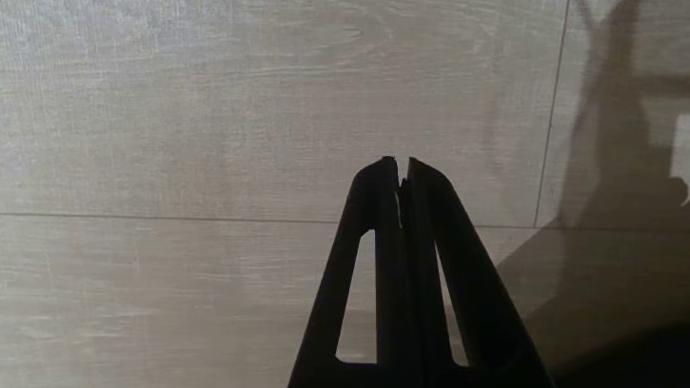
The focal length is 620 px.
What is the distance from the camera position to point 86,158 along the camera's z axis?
45.0 centimetres

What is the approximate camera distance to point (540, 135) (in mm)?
438

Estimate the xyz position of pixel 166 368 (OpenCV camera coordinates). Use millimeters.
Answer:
(-151, 147, 519)

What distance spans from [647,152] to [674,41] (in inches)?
3.07

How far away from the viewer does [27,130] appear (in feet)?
1.457

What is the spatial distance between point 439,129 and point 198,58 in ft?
0.568

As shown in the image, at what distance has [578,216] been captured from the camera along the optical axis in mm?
461

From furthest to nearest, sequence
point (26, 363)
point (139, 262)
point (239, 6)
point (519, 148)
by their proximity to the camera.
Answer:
1. point (26, 363)
2. point (139, 262)
3. point (519, 148)
4. point (239, 6)

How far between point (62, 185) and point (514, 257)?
0.345 metres

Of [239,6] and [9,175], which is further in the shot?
[9,175]

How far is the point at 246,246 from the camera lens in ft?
1.559

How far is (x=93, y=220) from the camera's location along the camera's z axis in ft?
1.541

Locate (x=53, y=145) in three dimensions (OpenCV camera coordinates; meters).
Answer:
(-0.211, -0.036, 0.447)

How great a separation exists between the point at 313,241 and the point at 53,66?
221mm

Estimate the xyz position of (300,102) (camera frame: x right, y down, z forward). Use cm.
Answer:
(-3.1, -6.4, 43.2)

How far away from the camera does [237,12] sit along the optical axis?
410mm

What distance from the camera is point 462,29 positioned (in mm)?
411

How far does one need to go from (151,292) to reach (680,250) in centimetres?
41.3

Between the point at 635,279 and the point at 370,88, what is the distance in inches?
10.10

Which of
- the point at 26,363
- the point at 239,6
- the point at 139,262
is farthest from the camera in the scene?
the point at 26,363

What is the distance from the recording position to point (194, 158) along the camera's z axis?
1.472ft

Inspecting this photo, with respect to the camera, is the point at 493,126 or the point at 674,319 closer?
the point at 493,126
